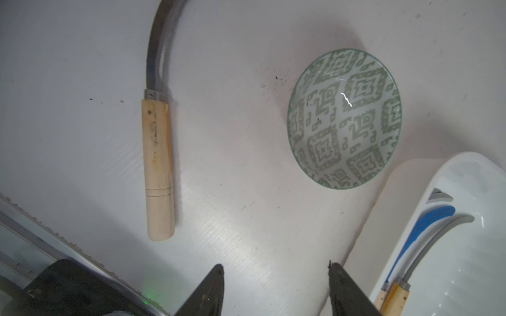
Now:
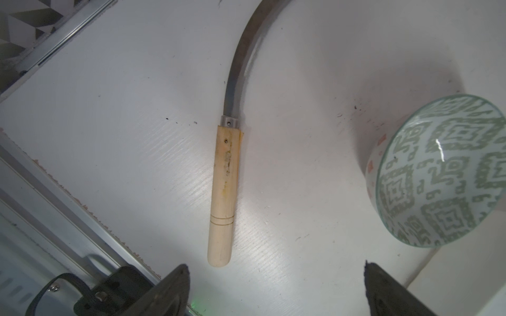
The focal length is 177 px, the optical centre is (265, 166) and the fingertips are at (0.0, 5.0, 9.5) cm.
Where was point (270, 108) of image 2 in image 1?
[195, 82]
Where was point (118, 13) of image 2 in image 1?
out of view
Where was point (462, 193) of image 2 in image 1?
[374, 141]
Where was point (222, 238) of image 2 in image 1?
[159, 210]
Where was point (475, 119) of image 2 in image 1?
[366, 72]
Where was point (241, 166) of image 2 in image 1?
[174, 140]
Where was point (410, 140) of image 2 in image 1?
[328, 102]
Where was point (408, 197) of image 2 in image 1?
[335, 154]
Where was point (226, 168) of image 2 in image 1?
[153, 139]
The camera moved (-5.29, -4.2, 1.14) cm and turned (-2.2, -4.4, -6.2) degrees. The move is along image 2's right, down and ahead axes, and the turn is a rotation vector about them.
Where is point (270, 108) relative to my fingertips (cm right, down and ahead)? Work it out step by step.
In image 1: (195, 82)
Lens distortion: small
With the camera's turn undone = (195, 82) rotated by (2.2, 4.4, 6.2) degrees = (219, 69)
Disparity in x = 219 - 270 = -51 px
Pixels from centre = 219 - 265 = -46 px
Depth = (focal length * move right - pixels from centre * move ahead) / disparity = (177 * (-5.29) - (-46) * 1.14) / (-51) = (-936.33 - (-52.44)) / (-51) = -883.89 / (-51) = 17.3 cm
Right of the camera: about 0.5 cm
Down from the camera: about -5.4 cm
Offset = (right, down, depth) - fingertips = (0.5, -5.4, 17.3) - (0.0, 5.0, 9.5) = (0.5, -10.4, 7.8) cm
If I closed now, would that point be between the fingertips? no
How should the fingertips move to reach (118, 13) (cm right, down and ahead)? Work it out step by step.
In image 1: out of view, so can't triangulate
Depth by eye: about 14.9 cm
Right of the camera: about -12.4 cm
Down from the camera: about -12.1 cm
Offset = (right, down, depth) - fingertips = (-12.4, -12.1, 14.9) - (0.0, 5.0, 9.5) = (-12.4, -17.1, 5.4) cm
If I closed now, would that point be between the fingertips? no
